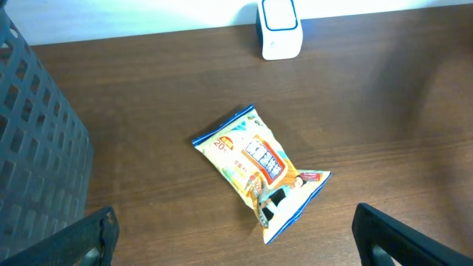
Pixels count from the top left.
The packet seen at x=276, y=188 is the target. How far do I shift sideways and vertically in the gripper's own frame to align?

Right: 60 mm / down: 160 mm

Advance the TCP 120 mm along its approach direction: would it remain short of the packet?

Yes

